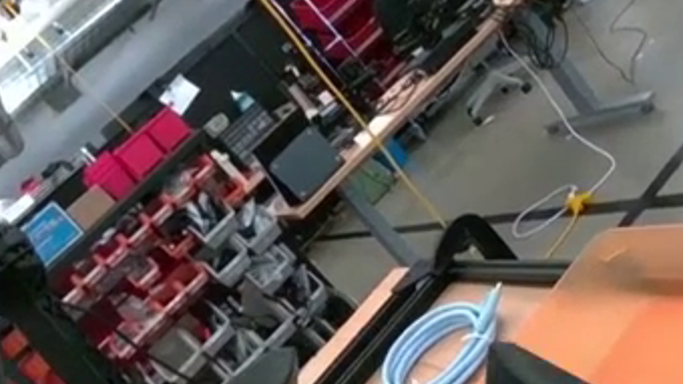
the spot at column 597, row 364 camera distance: 0.49 m
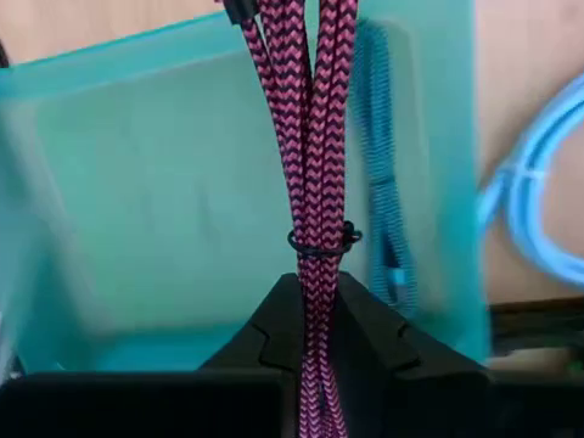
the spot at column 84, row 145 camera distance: 0.25 m
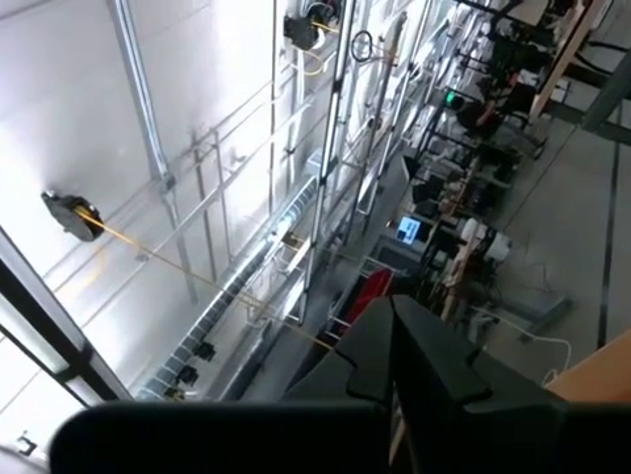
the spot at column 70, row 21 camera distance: 2.34 m
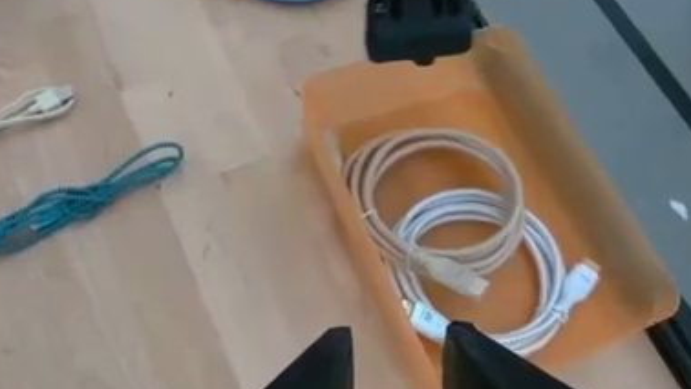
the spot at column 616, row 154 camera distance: 1.65 m
